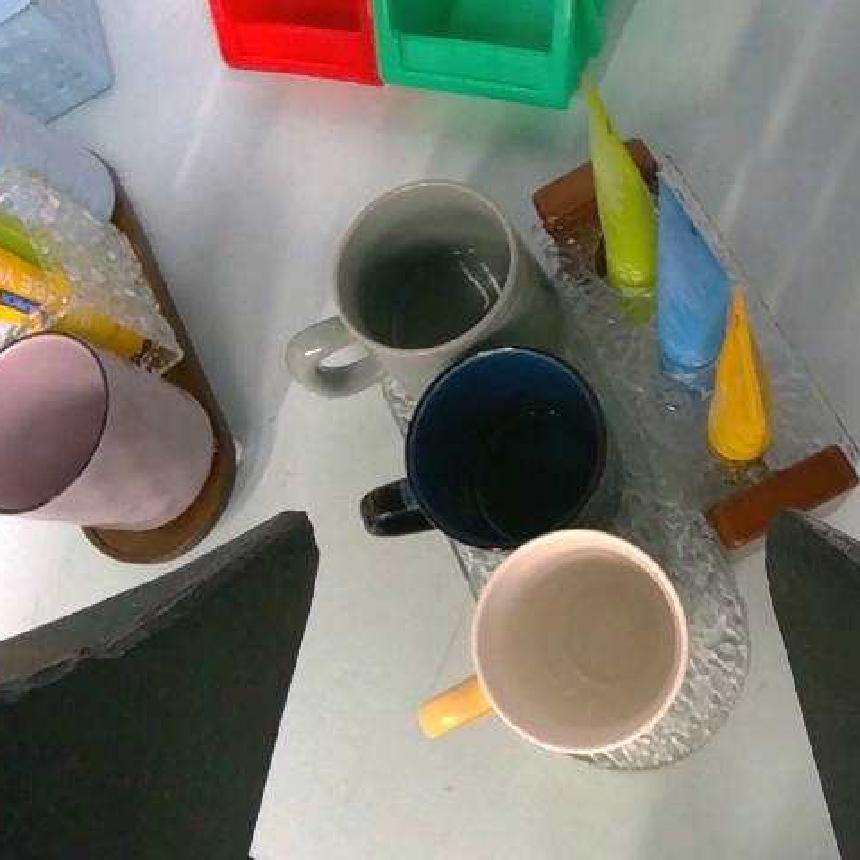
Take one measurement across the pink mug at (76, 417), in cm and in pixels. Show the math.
True span ≈ 8.4 cm
Opposite edges: (64, 521), (86, 345)
Span in the image = √((86 - 64)² + (521 - 345)²) = 177 px
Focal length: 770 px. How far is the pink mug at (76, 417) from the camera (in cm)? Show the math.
Depth = focal length · true span / span in the image = 770 · 8.4 / 177 = 36.5 cm
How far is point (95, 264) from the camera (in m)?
0.409
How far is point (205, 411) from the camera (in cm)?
43.5
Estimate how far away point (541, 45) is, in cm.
47.2
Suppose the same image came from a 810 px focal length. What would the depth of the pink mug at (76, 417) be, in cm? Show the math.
Depth = focal length · true span / span in the image = 810 · 8.4 / 177 = 38.4 cm
